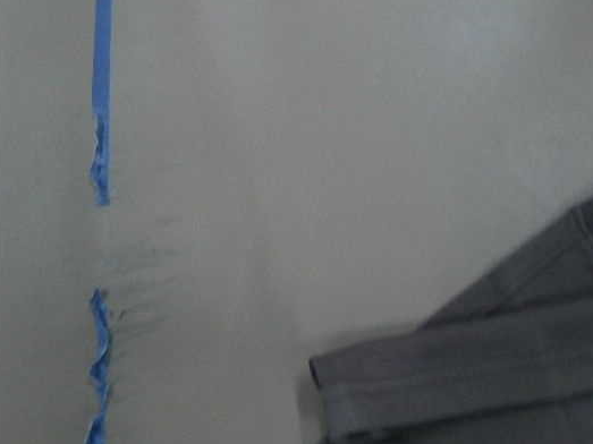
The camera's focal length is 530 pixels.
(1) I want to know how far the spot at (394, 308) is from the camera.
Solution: 25.6 cm.
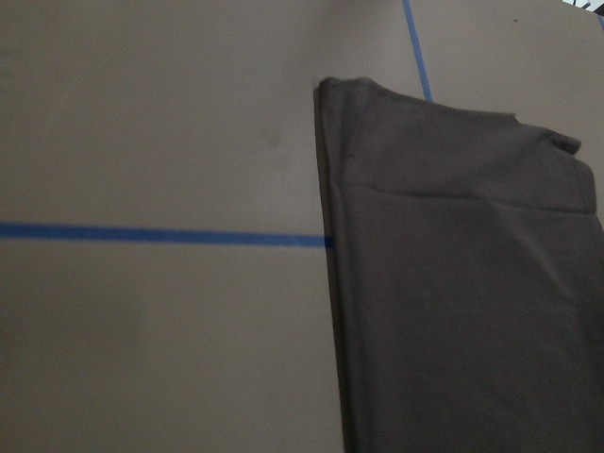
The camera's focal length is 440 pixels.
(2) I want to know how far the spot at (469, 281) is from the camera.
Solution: 38.5 cm.
